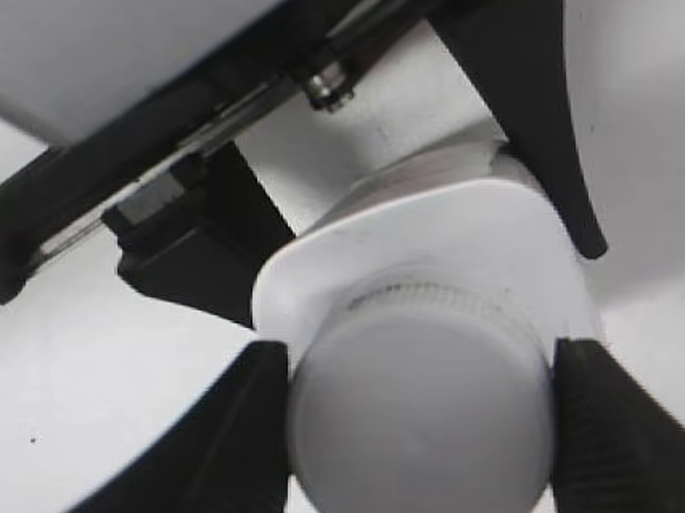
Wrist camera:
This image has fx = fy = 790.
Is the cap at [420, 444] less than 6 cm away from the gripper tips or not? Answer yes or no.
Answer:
Yes.
